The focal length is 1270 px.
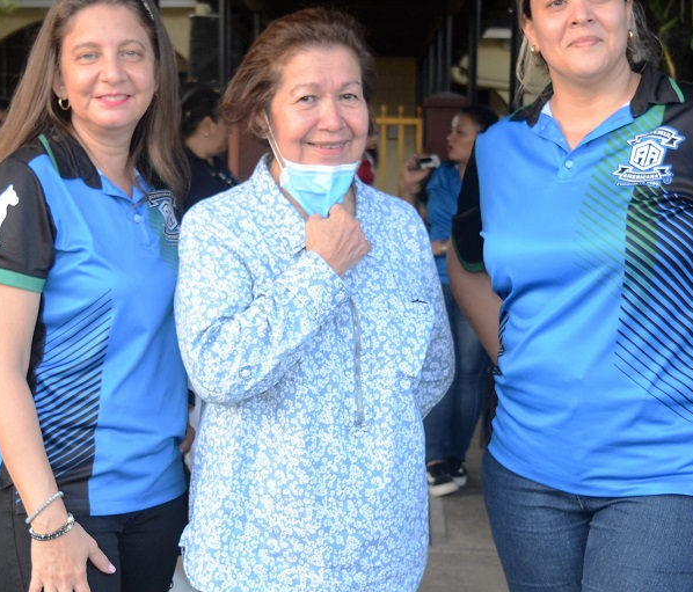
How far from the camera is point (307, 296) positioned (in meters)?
2.18

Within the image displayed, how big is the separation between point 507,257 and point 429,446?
4251 millimetres

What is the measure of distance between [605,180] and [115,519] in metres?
1.12

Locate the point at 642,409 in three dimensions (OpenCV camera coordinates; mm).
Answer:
(533, 204, 2280)

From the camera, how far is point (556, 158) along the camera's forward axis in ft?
7.99

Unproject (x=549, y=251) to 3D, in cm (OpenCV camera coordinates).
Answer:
(38, -8, 235)

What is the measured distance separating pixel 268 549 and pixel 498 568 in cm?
313

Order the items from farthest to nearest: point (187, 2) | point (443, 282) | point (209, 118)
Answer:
point (187, 2)
point (443, 282)
point (209, 118)

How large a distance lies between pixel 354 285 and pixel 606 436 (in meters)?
0.54

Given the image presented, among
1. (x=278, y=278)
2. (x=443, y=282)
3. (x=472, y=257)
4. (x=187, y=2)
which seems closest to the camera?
(x=278, y=278)

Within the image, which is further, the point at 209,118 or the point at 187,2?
the point at 187,2

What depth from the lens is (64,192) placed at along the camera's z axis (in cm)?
239

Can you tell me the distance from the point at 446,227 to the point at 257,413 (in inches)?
193

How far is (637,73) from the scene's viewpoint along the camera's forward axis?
97.9 inches

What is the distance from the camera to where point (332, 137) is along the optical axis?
2.36m

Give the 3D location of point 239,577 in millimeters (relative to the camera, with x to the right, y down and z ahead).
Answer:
(-189, 497, 2244)

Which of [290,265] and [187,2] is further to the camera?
[187,2]

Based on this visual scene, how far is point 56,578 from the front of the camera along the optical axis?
2.31 metres

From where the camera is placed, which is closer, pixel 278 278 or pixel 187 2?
pixel 278 278

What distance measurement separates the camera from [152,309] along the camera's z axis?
7.94 feet

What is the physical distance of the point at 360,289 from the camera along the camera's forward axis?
2.36 meters

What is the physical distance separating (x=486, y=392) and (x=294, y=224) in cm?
457

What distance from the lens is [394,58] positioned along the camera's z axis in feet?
69.3
